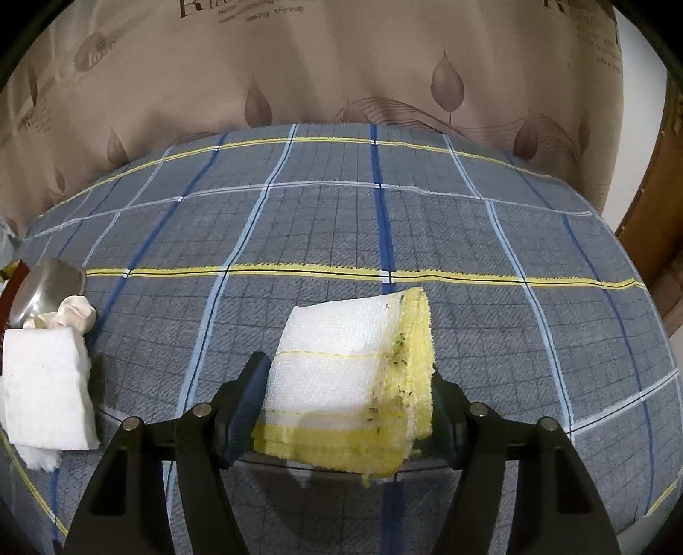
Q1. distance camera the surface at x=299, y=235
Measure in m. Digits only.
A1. 0.183

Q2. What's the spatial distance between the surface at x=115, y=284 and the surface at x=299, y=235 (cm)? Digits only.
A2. 16.4

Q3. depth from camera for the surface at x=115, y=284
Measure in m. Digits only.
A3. 0.160

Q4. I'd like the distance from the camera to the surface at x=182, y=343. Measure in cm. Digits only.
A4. 13.0

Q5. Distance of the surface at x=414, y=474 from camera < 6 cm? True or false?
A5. False

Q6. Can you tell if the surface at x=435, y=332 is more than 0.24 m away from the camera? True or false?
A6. False

